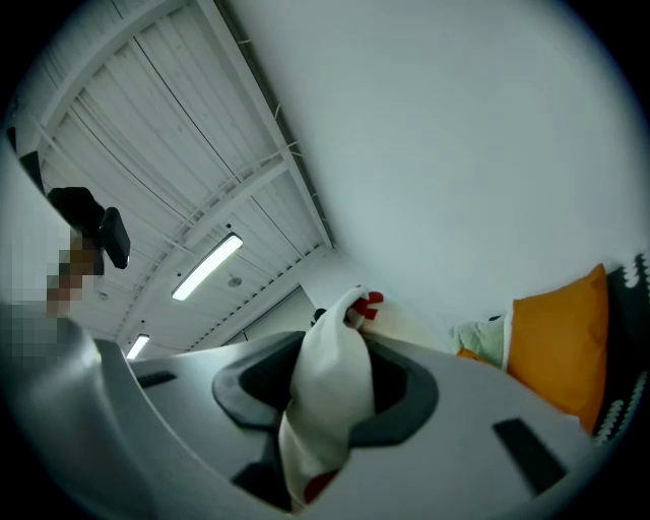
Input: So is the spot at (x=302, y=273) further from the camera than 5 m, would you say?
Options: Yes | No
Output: No
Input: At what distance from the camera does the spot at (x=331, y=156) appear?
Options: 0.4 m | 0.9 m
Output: 0.9 m
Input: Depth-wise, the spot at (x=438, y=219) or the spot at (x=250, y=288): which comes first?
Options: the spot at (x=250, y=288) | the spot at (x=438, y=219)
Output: the spot at (x=438, y=219)
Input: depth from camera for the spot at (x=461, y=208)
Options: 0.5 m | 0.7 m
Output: 0.5 m
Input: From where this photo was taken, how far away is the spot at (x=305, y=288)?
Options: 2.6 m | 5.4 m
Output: 2.6 m
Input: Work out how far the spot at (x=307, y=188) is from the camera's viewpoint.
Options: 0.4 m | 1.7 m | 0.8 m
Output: 1.7 m
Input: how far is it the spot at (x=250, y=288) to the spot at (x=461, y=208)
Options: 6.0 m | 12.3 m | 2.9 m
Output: 2.9 m
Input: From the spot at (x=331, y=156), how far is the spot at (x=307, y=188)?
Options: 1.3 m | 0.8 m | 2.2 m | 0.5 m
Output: 0.8 m
